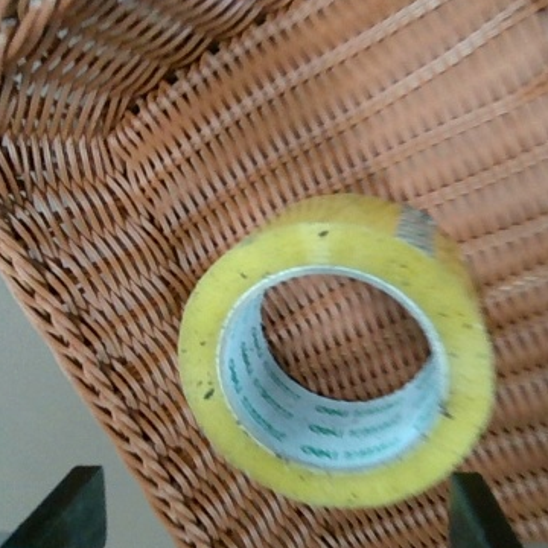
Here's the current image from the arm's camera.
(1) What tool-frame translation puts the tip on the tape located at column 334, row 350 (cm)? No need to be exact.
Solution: 2 cm to the right / 2 cm up / 10 cm forward
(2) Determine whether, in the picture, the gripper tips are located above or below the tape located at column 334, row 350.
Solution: below
